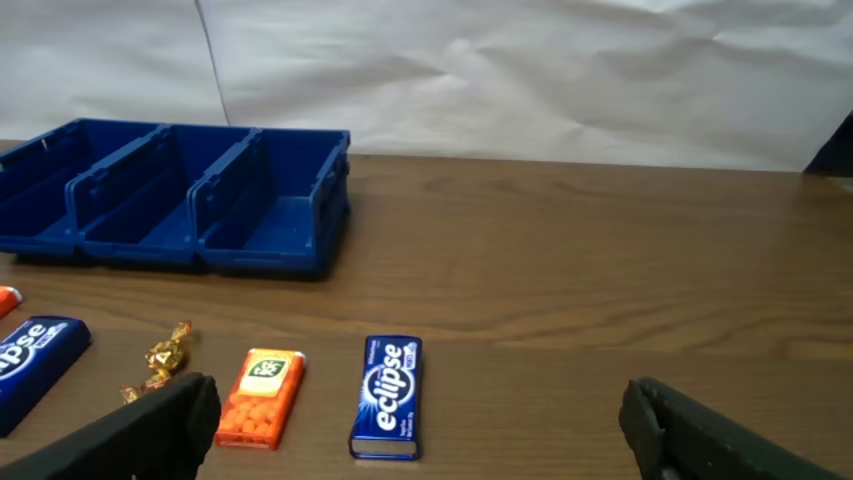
To centre the blue tray at <128, 192>, which direction would be counterproductive to pan, right or left?
right
Say the orange box at <264, 388> is blown leftward. Does it drift toward the middle or the edge of the image?
the edge
Suppose the photo fades out column by column, beginning on the right. Is the blue tray at <128, 192> gone before the middle of the picture?
no
